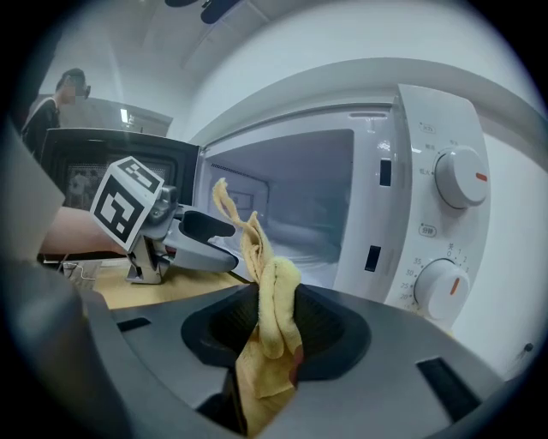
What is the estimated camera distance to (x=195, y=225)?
0.204 metres

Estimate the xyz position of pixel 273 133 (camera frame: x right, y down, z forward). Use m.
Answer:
(-0.003, -0.113, 0.153)

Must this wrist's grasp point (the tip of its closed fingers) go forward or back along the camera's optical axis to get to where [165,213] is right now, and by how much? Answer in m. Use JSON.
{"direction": "forward", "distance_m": 0.026}

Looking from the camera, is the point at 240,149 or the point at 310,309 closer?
the point at 310,309

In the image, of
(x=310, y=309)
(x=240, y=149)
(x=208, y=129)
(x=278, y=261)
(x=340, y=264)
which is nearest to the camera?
(x=310, y=309)

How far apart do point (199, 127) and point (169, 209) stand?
1.346 meters

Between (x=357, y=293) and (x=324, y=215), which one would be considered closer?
(x=357, y=293)

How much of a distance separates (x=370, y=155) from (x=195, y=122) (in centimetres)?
169.4

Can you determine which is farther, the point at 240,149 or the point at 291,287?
the point at 240,149

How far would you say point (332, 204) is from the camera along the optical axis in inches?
14.86

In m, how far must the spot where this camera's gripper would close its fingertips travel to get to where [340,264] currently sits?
0.074

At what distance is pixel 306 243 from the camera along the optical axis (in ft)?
1.049

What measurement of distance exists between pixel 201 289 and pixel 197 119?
1.641 metres

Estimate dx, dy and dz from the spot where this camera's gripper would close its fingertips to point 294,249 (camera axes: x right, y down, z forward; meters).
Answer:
(0.047, 0.010, 0.153)

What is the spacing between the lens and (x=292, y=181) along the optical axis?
16.74 inches

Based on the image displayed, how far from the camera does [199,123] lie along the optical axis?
3.235 ft

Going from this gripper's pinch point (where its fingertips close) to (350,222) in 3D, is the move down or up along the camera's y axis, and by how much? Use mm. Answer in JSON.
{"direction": "up", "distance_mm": 50}

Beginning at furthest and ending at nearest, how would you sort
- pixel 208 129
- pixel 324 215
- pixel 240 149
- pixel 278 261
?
1. pixel 208 129
2. pixel 324 215
3. pixel 240 149
4. pixel 278 261

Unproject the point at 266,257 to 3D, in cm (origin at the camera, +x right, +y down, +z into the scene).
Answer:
(-0.8, 3.2, 10.6)

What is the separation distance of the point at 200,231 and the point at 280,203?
0.313 metres

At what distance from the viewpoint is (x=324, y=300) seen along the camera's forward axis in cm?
6.7

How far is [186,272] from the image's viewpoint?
19.9cm

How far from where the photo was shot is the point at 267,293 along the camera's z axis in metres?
0.093

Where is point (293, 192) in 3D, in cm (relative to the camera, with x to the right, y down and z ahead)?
(6.2, -9.3, 44.6)

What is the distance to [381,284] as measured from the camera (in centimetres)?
9.4

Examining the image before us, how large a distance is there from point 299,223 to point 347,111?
370mm

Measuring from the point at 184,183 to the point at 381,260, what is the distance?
1.112 feet
